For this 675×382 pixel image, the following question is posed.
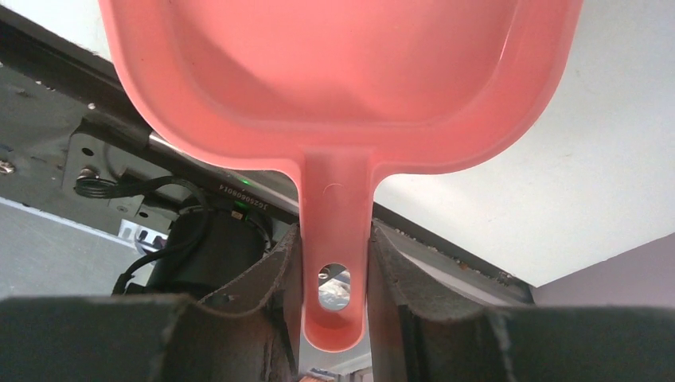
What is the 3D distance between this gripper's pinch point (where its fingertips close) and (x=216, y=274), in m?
0.086

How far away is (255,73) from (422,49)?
6.4 centimetres

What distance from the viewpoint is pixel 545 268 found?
0.286 m

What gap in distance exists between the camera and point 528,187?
0.217 metres

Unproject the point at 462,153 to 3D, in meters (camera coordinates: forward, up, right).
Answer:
(0.121, 0.013, 0.043)

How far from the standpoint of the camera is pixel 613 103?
0.564ft

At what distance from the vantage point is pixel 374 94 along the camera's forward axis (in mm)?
134

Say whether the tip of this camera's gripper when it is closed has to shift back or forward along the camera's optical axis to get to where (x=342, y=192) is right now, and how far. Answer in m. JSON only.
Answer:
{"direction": "back", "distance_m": 0.025}

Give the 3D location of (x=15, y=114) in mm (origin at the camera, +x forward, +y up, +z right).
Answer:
(187, 42, -178)

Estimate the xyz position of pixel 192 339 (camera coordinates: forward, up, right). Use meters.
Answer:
(0.038, -0.017, -0.017)

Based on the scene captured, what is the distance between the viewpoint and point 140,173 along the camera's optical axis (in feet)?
0.701

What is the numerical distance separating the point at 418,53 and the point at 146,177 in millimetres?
182

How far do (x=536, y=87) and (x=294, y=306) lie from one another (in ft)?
0.336

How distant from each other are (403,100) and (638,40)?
0.367ft

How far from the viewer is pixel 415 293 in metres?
0.077

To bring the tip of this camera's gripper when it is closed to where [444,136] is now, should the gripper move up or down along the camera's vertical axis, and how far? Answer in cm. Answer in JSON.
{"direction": "up", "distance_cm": 3.7}

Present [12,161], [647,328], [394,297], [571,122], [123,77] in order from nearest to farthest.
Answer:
[647,328], [394,297], [123,77], [571,122], [12,161]

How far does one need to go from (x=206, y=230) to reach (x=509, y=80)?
0.584ft

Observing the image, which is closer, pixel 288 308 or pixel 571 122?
pixel 288 308

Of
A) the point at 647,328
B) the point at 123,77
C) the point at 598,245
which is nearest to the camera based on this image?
the point at 647,328

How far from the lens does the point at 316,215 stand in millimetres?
127

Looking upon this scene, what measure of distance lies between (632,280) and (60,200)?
0.454 m

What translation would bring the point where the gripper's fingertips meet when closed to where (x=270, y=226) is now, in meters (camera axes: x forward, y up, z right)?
(0.092, -0.008, -0.048)

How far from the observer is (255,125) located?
0.436 ft

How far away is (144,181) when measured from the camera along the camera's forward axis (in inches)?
8.63

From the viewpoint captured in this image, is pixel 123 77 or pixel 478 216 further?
pixel 478 216

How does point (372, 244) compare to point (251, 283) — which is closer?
point (251, 283)
